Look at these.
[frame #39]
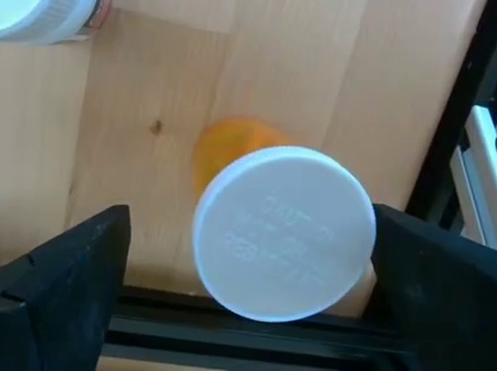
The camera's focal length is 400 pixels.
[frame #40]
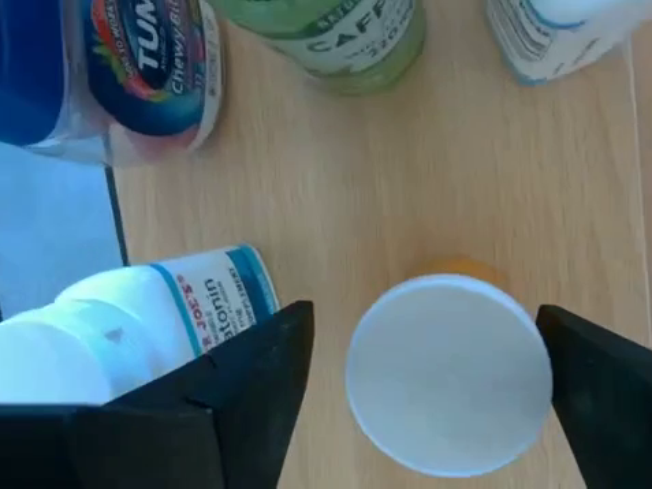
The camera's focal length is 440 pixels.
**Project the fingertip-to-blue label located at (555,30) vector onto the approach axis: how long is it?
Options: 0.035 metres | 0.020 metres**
0.020 metres

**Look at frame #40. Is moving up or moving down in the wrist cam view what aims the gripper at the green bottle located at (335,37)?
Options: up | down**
up

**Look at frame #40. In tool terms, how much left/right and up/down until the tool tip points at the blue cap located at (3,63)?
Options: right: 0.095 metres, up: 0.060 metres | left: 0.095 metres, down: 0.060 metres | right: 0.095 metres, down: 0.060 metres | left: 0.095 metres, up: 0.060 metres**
left: 0.095 metres, up: 0.060 metres

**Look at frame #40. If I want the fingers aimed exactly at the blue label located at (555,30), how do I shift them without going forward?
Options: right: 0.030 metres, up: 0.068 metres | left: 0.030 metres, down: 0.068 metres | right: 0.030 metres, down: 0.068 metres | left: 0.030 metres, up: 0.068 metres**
right: 0.030 metres, up: 0.068 metres

